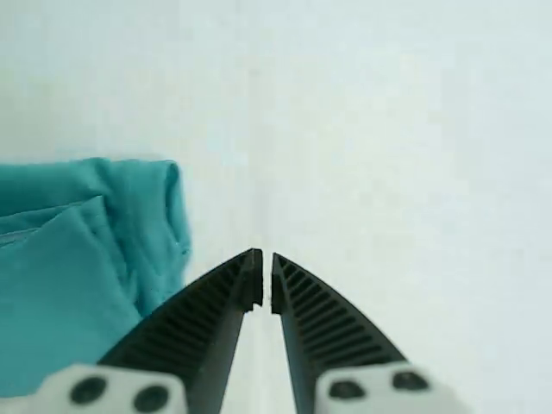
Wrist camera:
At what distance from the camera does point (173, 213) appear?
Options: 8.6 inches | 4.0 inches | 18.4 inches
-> 8.6 inches
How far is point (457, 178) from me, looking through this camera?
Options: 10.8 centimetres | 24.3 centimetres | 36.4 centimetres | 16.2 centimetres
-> 24.3 centimetres
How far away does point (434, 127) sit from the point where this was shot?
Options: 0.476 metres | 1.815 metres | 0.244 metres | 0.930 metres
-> 0.244 metres
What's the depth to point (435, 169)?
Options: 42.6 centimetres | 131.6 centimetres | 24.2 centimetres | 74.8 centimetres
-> 24.2 centimetres
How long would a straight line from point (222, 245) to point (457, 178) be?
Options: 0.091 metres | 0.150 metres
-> 0.150 metres
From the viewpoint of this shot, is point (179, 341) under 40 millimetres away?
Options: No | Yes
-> No
